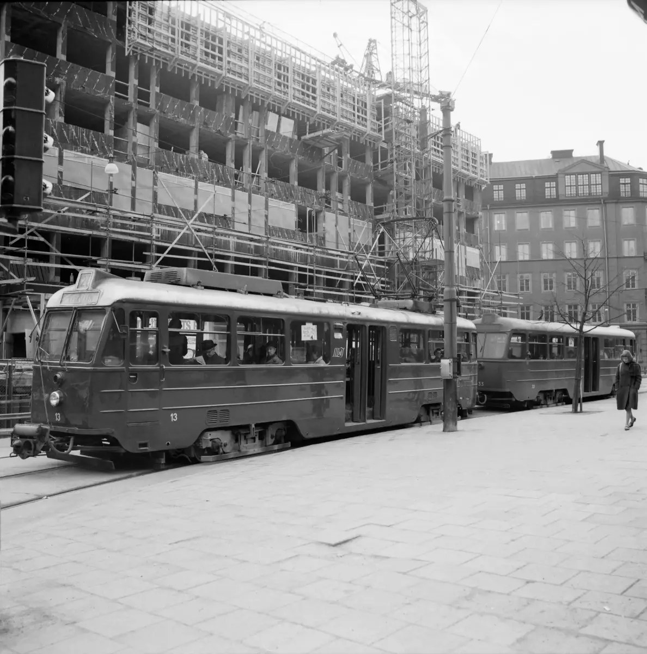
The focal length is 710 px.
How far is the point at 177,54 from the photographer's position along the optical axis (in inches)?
618

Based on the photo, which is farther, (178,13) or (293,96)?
(293,96)

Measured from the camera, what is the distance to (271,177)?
1368 inches

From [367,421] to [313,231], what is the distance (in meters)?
18.9

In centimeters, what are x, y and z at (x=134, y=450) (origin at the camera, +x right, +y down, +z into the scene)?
(-282, 185, 1059)

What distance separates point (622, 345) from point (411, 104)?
59.0 ft

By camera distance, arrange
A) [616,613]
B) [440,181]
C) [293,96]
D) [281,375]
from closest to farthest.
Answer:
[616,613] < [281,375] < [293,96] < [440,181]

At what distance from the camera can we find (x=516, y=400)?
922 inches

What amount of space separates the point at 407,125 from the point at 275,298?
2929 cm

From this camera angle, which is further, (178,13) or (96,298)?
(96,298)

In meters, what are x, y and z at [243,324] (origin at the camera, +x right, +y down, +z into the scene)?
(-1.40, -0.04, 12.37)

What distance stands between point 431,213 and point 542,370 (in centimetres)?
1717

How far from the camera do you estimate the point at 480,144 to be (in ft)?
159

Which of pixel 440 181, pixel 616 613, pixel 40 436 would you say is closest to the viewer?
pixel 616 613

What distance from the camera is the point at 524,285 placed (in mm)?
68188

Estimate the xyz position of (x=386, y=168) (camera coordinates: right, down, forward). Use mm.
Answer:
(3483, -8760, 39281)

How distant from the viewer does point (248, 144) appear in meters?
31.2

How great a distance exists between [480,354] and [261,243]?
366 inches

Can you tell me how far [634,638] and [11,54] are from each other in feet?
82.8

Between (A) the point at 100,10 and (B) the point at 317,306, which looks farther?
(B) the point at 317,306

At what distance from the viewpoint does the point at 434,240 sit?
40.8m

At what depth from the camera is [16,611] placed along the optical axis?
471 centimetres

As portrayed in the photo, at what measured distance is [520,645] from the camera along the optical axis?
3.94 meters
